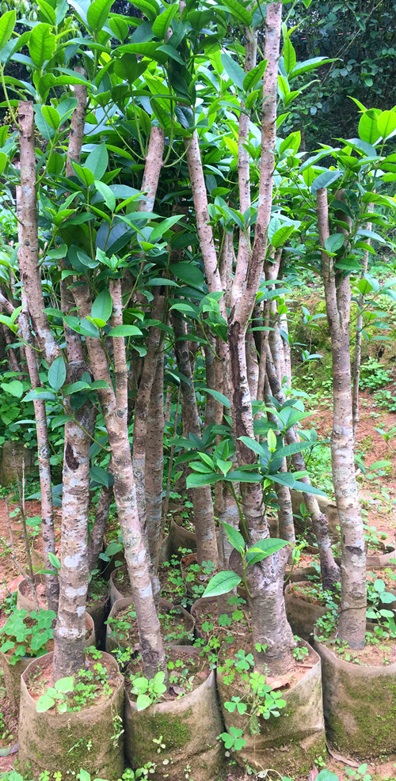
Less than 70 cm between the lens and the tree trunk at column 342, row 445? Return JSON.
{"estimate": false}

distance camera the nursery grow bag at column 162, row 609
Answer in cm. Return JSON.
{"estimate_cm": 160.2}

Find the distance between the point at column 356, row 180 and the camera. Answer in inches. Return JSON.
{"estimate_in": 51.9}

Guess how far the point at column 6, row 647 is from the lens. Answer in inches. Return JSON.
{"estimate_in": 58.0}

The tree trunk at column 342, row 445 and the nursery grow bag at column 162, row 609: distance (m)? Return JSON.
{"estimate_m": 0.684}

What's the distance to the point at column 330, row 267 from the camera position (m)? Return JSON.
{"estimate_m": 1.370}

